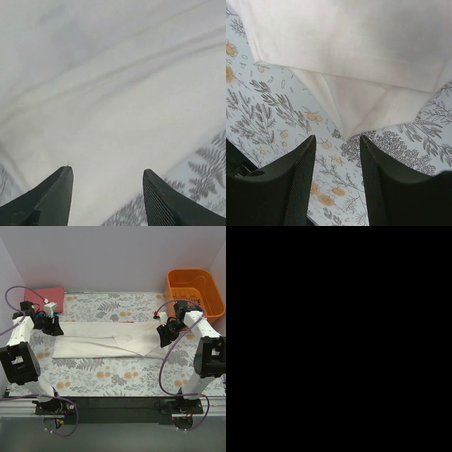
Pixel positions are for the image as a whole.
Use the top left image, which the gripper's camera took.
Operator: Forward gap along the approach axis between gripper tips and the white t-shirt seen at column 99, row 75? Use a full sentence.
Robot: The approach-axis offset between the TCP and the white t-shirt seen at column 99, row 75 is 128 mm.
